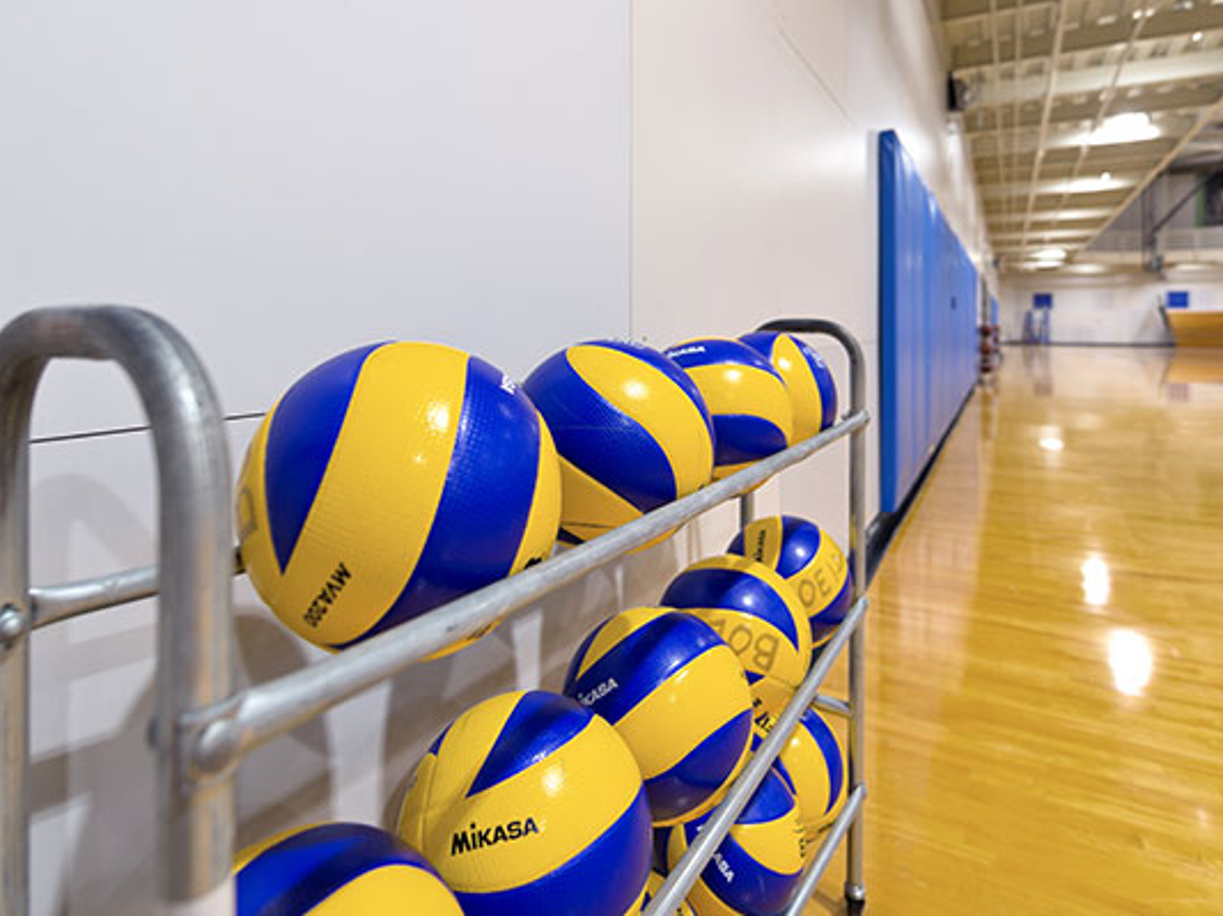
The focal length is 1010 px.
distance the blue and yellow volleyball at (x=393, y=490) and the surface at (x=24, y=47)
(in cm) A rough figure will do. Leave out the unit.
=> 39
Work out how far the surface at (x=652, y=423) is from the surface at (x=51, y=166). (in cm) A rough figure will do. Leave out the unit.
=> 49
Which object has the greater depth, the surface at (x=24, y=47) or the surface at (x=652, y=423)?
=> surface at (x=652, y=423)
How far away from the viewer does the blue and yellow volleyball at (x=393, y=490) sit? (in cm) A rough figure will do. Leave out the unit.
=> 63
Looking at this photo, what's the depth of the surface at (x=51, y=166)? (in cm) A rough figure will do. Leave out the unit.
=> 69
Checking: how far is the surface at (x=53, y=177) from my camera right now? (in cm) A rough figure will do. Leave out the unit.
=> 69
